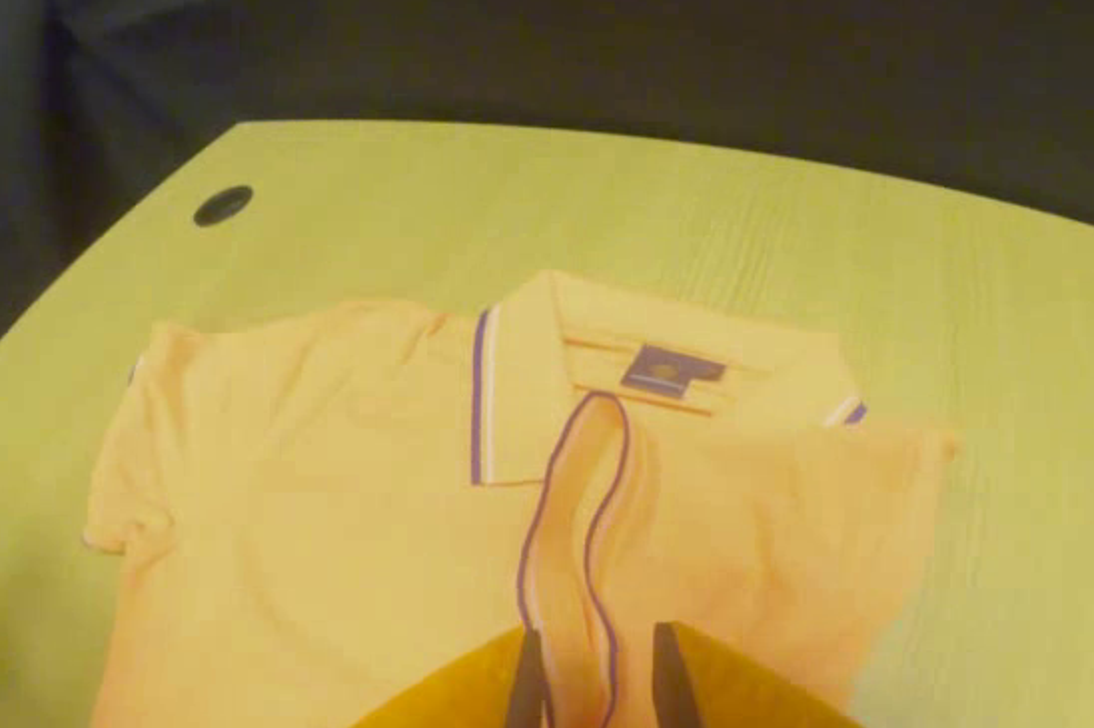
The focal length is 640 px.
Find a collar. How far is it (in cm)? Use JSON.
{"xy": [559, 322], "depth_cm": 29.8}
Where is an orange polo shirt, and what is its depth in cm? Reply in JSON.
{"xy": [595, 461], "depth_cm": 21.6}
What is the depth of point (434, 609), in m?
0.21
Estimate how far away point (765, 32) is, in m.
0.32
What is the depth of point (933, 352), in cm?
26.9
